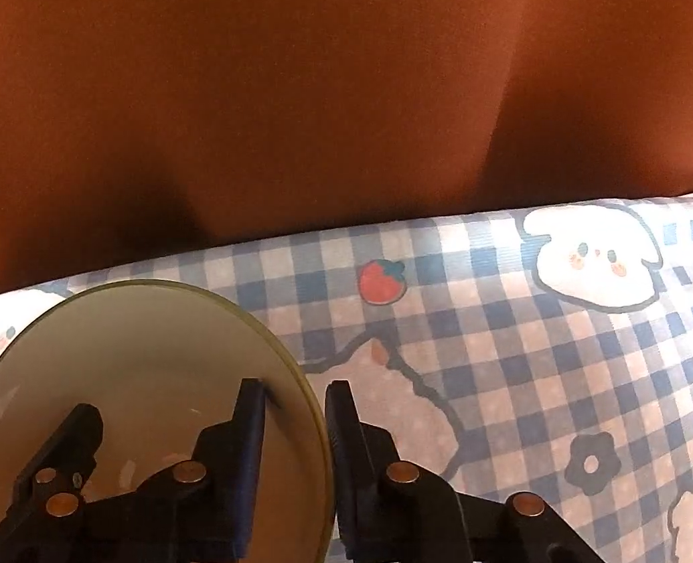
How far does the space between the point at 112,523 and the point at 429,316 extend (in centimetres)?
15.7

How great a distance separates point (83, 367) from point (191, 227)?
0.330 ft

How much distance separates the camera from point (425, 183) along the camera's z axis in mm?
201

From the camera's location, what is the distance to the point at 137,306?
0.387 feet

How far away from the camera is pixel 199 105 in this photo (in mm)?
137

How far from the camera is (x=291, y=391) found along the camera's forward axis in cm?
10.0

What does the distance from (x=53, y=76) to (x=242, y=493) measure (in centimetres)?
14.4

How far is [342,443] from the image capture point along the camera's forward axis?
0.084 m

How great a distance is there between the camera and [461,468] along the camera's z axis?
0.500 ft

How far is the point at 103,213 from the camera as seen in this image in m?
0.174

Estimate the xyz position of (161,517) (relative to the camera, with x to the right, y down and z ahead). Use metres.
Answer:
(-0.031, 0.041, 0.057)

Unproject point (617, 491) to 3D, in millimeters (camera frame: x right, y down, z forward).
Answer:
(128, 93, 141)

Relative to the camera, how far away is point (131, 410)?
0.417ft

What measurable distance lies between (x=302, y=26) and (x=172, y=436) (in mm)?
149

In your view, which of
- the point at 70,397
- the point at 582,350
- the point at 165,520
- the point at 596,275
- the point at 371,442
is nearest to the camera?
the point at 165,520

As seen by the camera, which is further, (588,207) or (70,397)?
(588,207)

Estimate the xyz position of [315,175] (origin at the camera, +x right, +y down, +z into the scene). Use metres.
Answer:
(-0.013, -0.049, 0.184)

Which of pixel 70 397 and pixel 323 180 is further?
pixel 323 180

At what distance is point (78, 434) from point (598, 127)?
26.6 cm

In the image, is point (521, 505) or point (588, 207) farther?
point (588, 207)

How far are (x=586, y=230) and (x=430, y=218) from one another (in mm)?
95

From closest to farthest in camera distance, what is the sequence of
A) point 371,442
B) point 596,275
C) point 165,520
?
point 165,520
point 371,442
point 596,275

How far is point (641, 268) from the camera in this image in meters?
0.202
